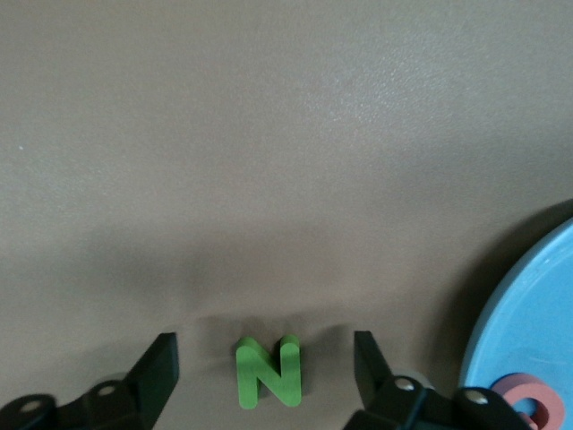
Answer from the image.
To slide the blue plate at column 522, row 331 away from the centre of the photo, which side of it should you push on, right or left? left
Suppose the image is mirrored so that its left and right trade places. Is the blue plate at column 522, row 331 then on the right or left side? left
